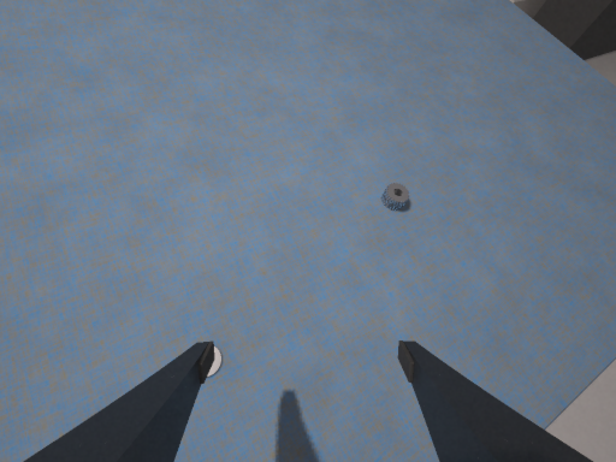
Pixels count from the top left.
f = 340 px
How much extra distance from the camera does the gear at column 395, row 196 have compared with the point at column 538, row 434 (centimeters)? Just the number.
25.5
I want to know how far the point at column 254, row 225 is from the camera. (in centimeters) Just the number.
32.3
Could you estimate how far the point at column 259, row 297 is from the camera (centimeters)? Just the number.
29.0
